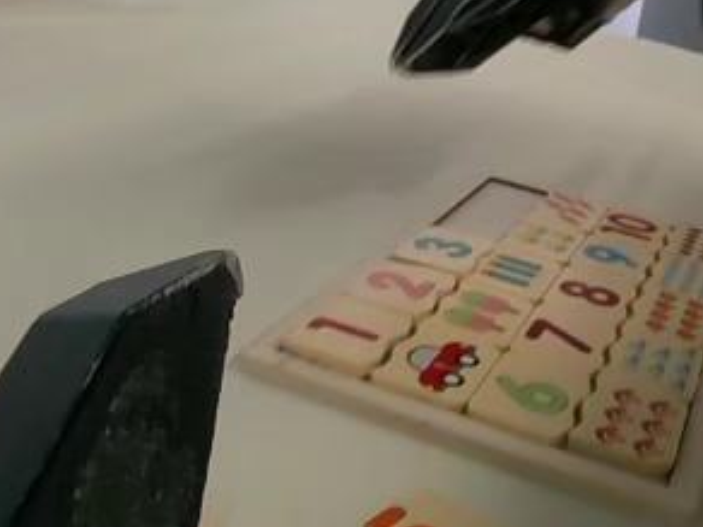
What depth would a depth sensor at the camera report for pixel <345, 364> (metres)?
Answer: roughly 0.268 m
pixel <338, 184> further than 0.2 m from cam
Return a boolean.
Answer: true
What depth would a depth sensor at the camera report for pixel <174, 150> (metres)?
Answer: roughly 0.408 m
